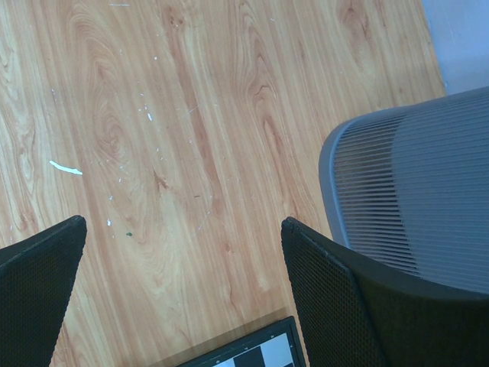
**Question:** Left or right: where is the cut-off grey bin at column 440, row 183 relative to the jaws?
**Answer:** Right.

